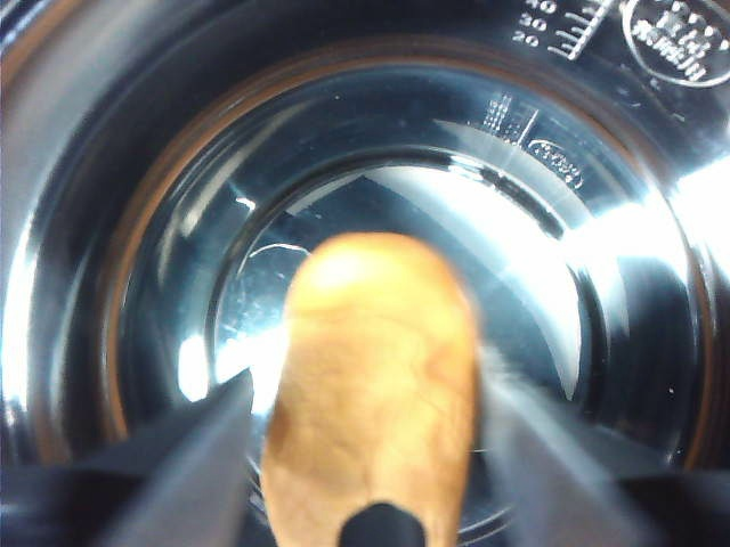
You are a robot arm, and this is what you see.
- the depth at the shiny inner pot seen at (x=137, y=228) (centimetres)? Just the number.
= 16.6
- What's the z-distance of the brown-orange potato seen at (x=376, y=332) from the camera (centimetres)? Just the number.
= 12.5
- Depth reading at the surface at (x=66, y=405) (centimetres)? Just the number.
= 14.9
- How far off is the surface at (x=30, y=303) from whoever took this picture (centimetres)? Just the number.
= 13.9
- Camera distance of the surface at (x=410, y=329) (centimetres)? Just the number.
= 12.6
